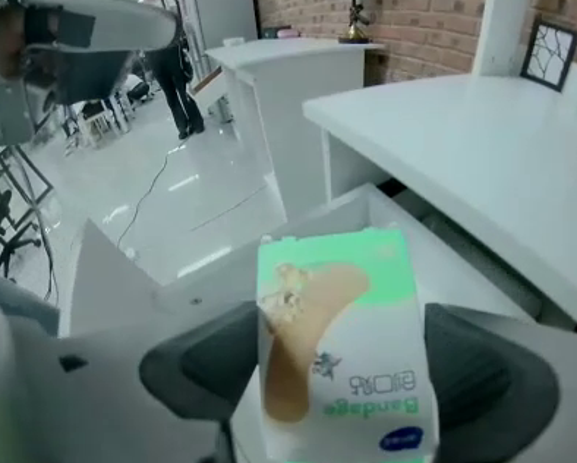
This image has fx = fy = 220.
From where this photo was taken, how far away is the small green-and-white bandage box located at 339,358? approx. 80 millimeters
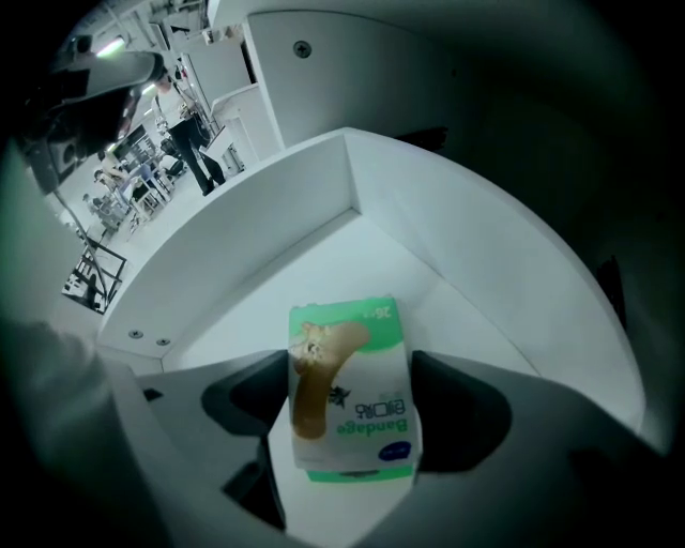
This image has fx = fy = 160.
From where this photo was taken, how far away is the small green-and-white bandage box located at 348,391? approx. 71 millimeters
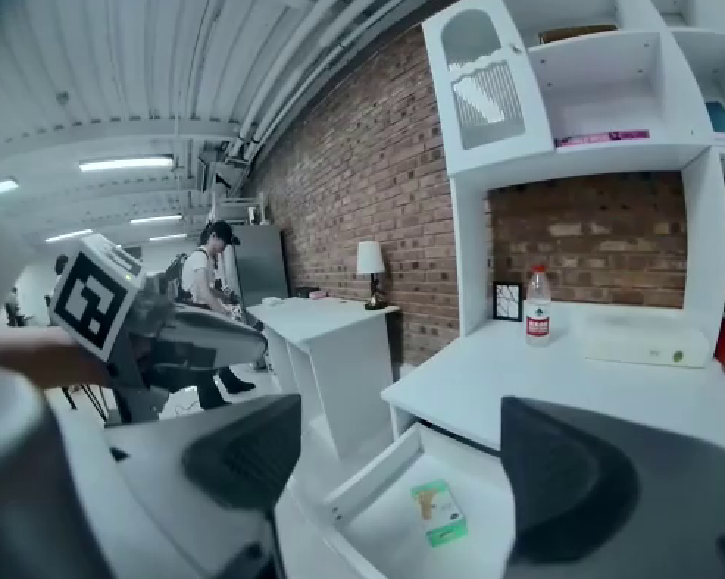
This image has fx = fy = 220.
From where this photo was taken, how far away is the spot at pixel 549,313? approx. 466 millimeters
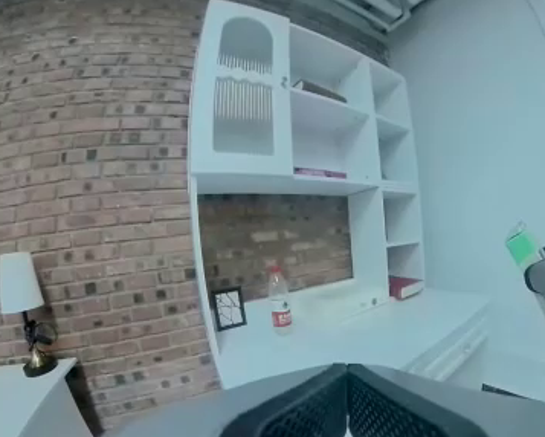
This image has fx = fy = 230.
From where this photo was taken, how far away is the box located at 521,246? approx. 110 millimeters
